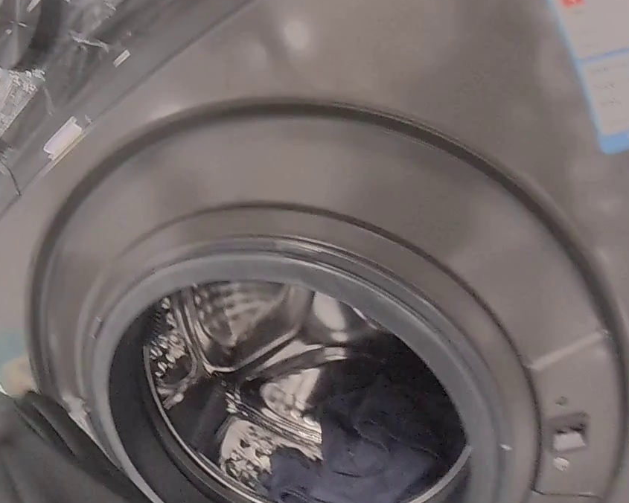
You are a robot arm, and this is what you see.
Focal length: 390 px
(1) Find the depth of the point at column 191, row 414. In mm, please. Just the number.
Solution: 518
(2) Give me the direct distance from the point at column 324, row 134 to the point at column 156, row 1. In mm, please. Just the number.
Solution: 104
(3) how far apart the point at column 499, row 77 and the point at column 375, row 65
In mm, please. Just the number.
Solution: 50
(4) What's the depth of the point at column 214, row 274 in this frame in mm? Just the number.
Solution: 212
